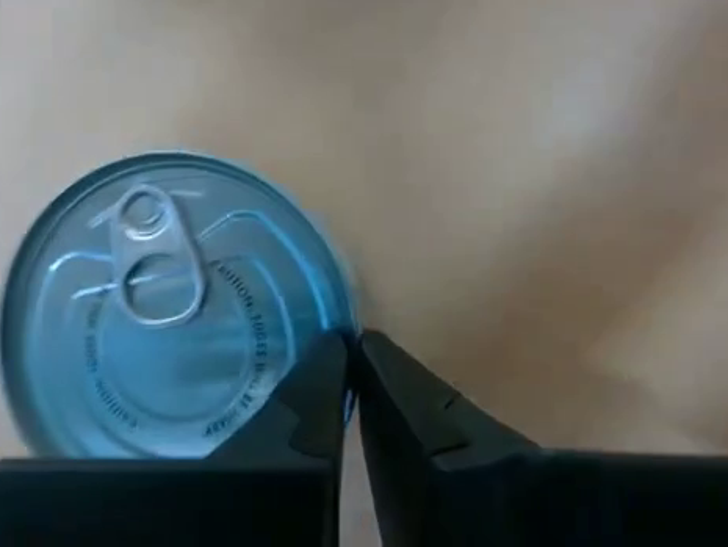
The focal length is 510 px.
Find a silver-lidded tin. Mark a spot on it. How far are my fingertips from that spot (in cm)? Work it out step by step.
Where the fingertips would meet: at (352, 358), depth ~ 11.0 cm
Silver-lidded tin: at (179, 289), depth ~ 11.0 cm
Forward = object depth - fingertip depth = 11.0 - 11.0 = 0.0 cm
Right of the fingertips ~ -3.7 cm
Down from the fingertips ~ -1.5 cm
Distance = sqrt(forward**2 + right**2 + down**2) = sqrt(0.0**2 + (-3.7)**2 + (-1.5)**2) = 4.0 cm
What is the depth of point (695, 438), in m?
0.11
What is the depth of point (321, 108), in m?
0.12
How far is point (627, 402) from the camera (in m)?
0.11
